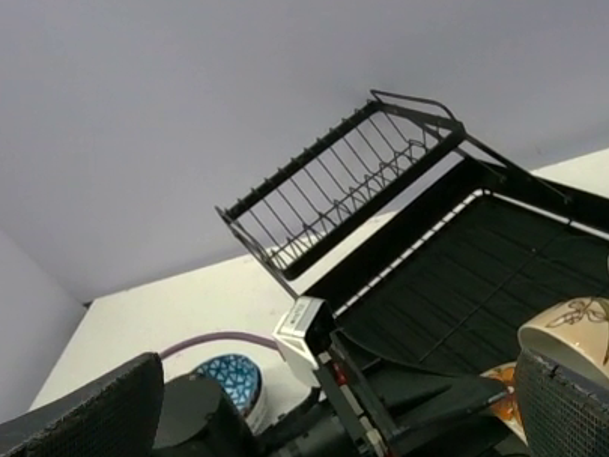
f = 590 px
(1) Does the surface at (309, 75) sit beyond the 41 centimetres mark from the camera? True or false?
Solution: True
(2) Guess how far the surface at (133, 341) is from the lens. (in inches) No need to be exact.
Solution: About 39 inches.
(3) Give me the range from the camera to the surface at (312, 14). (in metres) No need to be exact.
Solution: About 0.76 metres from the camera.
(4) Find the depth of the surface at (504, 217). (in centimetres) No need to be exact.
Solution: Its depth is about 70 centimetres.
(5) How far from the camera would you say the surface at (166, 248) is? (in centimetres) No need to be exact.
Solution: About 107 centimetres from the camera.
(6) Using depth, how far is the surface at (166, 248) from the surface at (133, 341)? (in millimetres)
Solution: My estimate is 174 millimetres.
